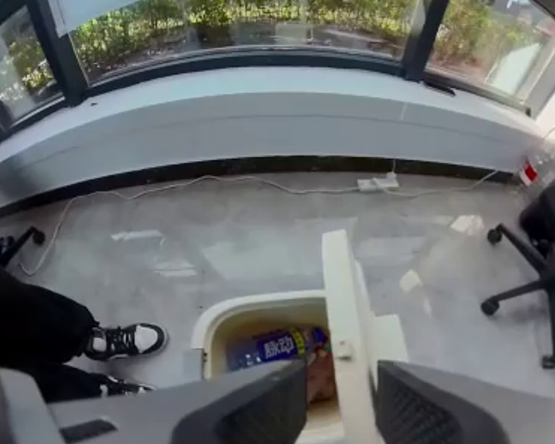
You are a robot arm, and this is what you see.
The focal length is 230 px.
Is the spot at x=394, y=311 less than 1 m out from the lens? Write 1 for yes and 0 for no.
1

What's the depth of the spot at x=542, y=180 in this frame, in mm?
That's 652 mm.

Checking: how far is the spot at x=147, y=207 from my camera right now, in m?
Around 1.023 m.

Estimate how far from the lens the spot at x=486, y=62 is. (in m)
Approximately 0.767 m.

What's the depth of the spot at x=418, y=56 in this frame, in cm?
Somewhere near 74.8 cm.

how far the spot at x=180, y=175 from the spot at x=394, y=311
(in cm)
Best guess: 106.7 cm.

